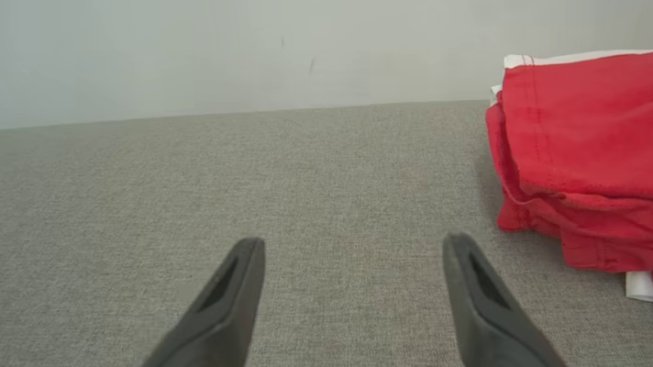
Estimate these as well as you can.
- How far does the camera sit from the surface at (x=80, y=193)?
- I'd say 31.4 cm.
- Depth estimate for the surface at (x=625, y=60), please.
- Close to 24.3 cm.
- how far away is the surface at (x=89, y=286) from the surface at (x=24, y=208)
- 11.0 cm
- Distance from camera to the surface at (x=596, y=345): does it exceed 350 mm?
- no
